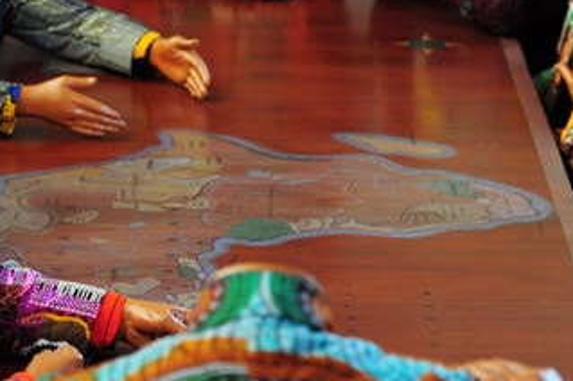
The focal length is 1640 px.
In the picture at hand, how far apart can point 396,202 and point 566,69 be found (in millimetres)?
804

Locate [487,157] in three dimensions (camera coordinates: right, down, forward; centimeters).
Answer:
(33, -6, 272)

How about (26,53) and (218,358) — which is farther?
(26,53)

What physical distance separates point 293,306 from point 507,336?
795 millimetres

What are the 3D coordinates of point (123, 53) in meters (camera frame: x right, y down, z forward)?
(-0.31, -0.26, 3.15)

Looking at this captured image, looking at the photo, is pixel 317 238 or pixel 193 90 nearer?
pixel 317 238

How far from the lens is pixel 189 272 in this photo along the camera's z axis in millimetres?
2255

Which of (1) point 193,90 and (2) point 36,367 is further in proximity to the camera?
(1) point 193,90

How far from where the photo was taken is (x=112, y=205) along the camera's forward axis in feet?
8.26

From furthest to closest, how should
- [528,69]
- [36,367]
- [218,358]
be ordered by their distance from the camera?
[528,69] → [36,367] → [218,358]

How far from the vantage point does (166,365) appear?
1.31 meters

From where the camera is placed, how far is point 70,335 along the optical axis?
204 cm

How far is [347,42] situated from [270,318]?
7.12 ft

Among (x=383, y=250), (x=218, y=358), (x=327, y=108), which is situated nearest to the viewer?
(x=218, y=358)

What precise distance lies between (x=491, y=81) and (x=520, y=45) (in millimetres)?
388

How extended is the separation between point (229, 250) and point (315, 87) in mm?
840

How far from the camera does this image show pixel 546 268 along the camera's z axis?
2.25 meters

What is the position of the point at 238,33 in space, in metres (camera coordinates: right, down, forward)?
(-0.10, -0.33, 3.49)

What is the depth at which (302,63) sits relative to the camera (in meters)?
3.27

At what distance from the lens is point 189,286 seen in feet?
7.25

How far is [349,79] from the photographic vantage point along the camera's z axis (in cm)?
315

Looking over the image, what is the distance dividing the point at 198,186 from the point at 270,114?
39 centimetres

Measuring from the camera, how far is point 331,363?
129 cm
